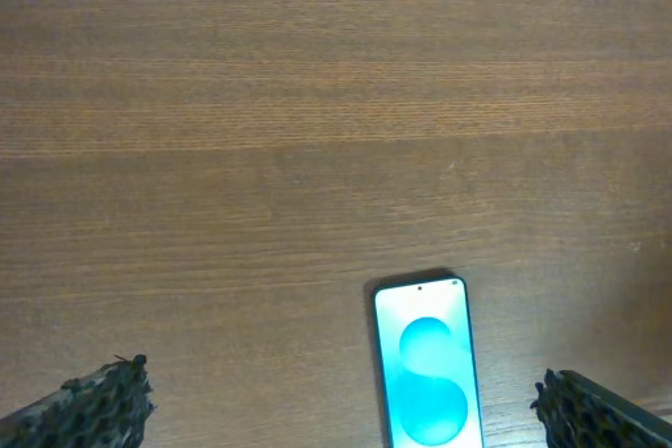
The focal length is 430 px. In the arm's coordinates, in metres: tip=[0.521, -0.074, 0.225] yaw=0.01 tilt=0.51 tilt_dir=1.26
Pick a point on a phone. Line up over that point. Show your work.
Phone: at (423, 328)
Going straight down, the gripper lands at: (298, 290)
Gap right in the image: about 0.096 m
Gap up in the image: about -0.030 m
Image right, in the arm's axes = (cos(yaw), sin(yaw)) = (cos(0.01), sin(0.01)) = (1.000, 0.010)
Image up, in the arm's axes = (-sin(yaw), cos(yaw)) = (-0.010, 1.000)
Move = gap right * image right + gap up * image up = 0.096 * (1.000, 0.010) + (-0.030) * (-0.010, 1.000) = (0.096, -0.029) m
Target = tip + move = (0.521, -0.074) + (0.096, -0.029) = (0.617, -0.103) m
Distance to move = sqrt(0.096^2 + (-0.029)^2) = 0.100 m
Lined up to begin with (within 0.02 m)? 0.100 >= 0.02, so no
